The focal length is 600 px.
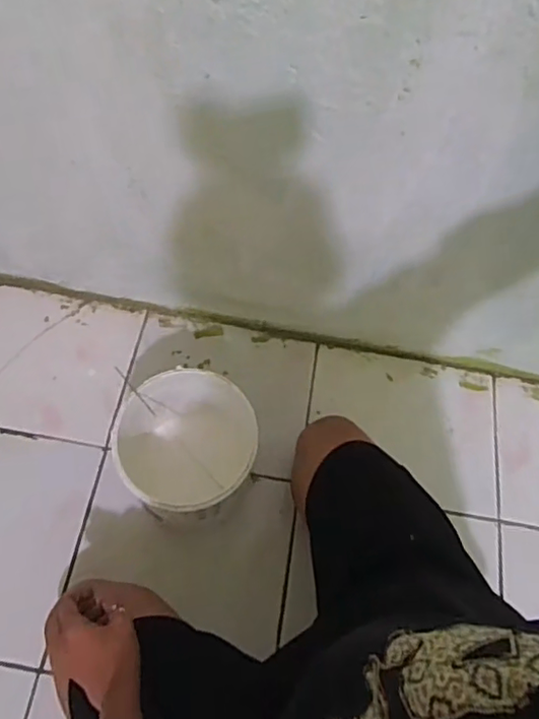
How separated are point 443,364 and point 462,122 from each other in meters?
0.516

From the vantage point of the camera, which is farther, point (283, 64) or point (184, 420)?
point (184, 420)

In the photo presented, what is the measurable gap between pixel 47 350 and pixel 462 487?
0.710 metres

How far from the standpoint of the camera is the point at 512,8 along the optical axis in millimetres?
468

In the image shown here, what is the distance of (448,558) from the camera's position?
0.675 m

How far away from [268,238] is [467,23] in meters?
0.389

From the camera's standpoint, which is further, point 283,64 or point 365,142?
point 365,142

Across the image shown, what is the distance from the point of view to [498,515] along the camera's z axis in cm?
94.1

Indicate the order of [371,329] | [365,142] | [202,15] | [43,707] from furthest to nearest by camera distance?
[371,329], [43,707], [365,142], [202,15]

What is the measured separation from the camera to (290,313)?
100.8 cm

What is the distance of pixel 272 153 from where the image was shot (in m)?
0.667

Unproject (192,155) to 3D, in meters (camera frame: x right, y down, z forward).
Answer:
(-0.091, -0.240, 0.683)

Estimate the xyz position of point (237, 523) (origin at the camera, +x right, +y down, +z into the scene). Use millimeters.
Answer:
(-49, 233, 894)

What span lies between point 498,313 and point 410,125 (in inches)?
15.49

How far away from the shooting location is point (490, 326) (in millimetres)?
926

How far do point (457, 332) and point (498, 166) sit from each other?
0.369 metres

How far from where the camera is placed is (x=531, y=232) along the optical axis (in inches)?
28.03

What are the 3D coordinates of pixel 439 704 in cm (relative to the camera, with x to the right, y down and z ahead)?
(7.3, 14.9, 28.0)

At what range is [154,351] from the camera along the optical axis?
102.1 centimetres

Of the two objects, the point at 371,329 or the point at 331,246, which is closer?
the point at 331,246

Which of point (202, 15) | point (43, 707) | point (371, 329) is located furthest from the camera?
point (371, 329)

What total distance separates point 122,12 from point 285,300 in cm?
51.5

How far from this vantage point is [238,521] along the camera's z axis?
0.895 metres
